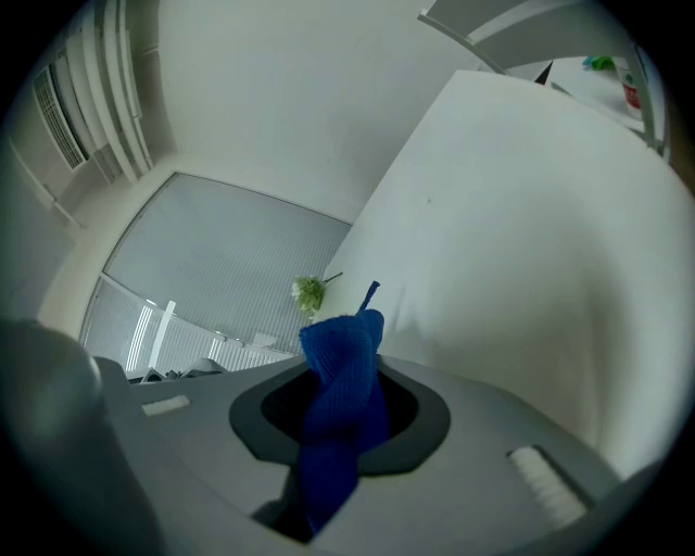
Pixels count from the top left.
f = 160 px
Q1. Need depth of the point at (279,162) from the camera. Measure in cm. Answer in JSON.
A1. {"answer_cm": 106.9}

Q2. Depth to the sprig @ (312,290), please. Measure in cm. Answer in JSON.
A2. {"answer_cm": 61.1}

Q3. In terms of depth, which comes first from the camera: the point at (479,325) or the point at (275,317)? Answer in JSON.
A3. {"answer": "point at (479,325)"}

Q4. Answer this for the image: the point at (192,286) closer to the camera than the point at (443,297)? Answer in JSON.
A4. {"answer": false}

